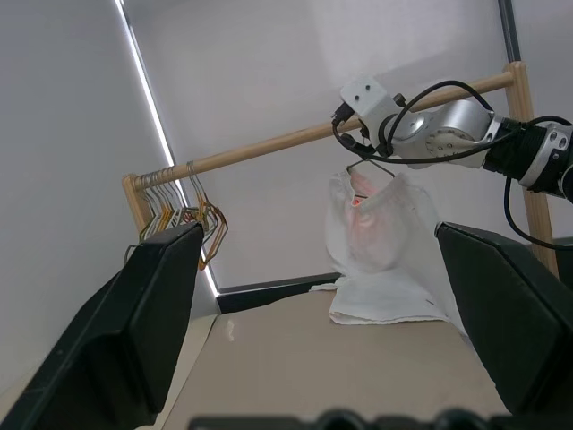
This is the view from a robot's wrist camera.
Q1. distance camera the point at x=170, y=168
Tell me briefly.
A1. About 72.2 cm.

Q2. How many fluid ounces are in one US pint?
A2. There are 16 US fluid ounces in one US pint.

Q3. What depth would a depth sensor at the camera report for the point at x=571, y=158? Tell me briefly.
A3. About 32.4 cm.

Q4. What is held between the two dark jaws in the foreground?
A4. Nothing, they're empty.

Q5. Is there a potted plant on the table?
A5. No, there isn't.

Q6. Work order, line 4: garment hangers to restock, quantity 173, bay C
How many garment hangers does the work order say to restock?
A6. The work order says to restock 173 garment hangers.

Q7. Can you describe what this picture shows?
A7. A gripper's two dark jaws frame a tabletop with a wooden rail above it, where a bunch of hangers sits at one end and a white cloth hangs near another robot arm.

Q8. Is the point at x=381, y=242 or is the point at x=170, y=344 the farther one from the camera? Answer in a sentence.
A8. That's the point at x=381, y=242.

